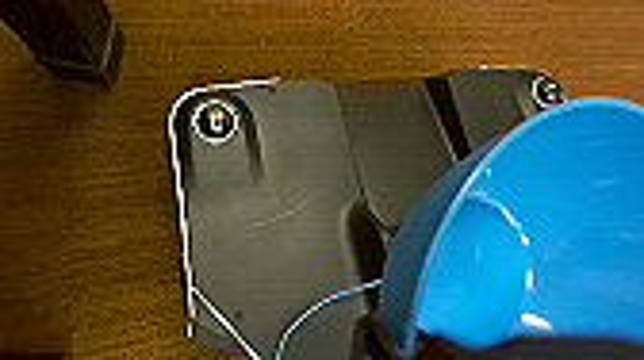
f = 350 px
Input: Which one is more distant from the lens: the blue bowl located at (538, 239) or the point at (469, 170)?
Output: blue bowl located at (538, 239)
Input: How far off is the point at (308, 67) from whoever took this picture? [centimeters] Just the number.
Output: 60.7
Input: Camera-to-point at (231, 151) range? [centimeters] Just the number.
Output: 43.8
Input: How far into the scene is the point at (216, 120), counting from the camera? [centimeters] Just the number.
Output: 43.1
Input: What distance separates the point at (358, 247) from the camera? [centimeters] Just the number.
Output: 43.3
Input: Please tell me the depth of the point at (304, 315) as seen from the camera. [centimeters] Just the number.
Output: 39.8
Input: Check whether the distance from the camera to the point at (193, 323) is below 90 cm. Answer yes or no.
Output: Yes.
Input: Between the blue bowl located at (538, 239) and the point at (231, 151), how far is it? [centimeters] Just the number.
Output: 34.9
